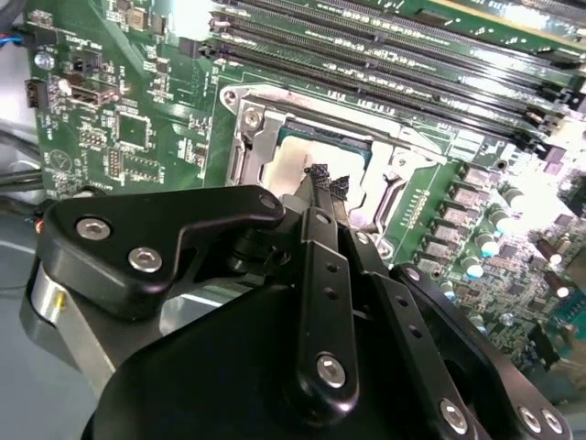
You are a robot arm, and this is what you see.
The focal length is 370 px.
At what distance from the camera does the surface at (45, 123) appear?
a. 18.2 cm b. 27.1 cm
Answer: a
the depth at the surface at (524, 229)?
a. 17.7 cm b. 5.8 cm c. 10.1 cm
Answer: a
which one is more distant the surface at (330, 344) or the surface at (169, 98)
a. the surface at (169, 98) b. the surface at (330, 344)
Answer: a
